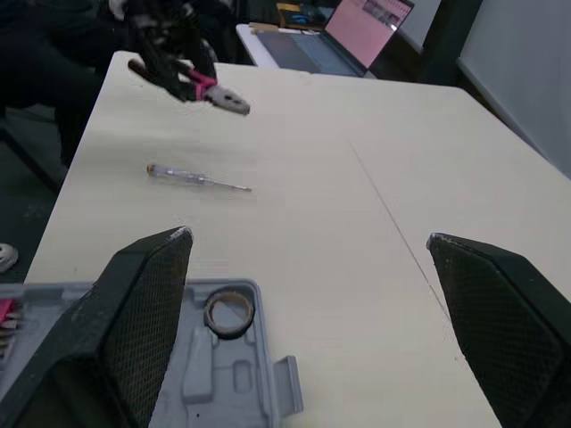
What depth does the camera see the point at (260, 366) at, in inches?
10.6 inches or so.
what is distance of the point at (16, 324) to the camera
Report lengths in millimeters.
The point at (16, 324) sits about 268 millimeters away.
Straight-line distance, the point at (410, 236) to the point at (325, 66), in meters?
About 0.804 meters, straight-line.
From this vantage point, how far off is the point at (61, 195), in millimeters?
I'd estimate 397 millimeters.
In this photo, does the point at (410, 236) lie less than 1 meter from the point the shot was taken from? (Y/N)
Y
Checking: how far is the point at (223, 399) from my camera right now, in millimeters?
The camera is 256 millimeters from the point at (223, 399).
